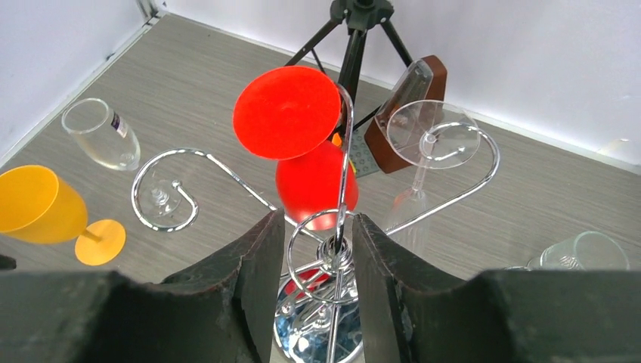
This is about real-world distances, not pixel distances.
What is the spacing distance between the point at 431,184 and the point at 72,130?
1.733 feet

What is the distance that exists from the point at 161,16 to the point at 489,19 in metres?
0.730

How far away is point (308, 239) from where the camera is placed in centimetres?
52.9

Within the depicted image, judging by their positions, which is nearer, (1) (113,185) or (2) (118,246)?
(2) (118,246)

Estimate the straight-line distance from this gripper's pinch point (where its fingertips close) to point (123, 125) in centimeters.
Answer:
35.0

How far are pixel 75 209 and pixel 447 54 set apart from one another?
0.639 m

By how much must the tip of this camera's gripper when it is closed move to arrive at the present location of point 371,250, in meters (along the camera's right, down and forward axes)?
(0.018, 0.003, -0.052)

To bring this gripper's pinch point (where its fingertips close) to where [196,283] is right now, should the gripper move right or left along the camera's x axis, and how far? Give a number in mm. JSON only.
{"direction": "left", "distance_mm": 23}

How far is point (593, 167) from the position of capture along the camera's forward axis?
621 millimetres

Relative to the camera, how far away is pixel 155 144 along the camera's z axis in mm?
605

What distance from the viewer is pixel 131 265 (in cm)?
49.9

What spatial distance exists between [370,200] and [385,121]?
0.138 m

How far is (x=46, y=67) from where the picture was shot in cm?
64.2

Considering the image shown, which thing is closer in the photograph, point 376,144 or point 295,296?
point 295,296

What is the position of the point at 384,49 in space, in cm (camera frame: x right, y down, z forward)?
(12.3, -26.5, 64.9)

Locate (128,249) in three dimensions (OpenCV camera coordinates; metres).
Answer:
(-0.305, 0.105, 0.510)

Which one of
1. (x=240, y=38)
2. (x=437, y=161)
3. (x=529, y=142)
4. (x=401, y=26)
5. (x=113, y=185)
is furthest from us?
(x=240, y=38)

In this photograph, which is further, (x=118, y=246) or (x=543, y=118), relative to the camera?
(x=543, y=118)

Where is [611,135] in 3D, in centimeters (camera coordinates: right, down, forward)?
(54.3, -8.8, 60.7)

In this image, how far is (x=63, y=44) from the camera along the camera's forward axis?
0.656 m

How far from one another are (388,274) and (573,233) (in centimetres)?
63.3

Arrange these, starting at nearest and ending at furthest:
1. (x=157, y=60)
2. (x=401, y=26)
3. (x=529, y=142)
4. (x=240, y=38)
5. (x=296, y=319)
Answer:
(x=296, y=319) → (x=401, y=26) → (x=529, y=142) → (x=157, y=60) → (x=240, y=38)

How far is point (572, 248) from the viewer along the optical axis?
0.427 meters

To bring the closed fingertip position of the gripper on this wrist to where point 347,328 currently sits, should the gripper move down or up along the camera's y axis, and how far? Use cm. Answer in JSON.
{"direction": "down", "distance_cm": 18.7}

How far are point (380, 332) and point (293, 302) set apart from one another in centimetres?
41.9

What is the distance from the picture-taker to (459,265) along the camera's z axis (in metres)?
0.520

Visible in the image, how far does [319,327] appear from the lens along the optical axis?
455mm
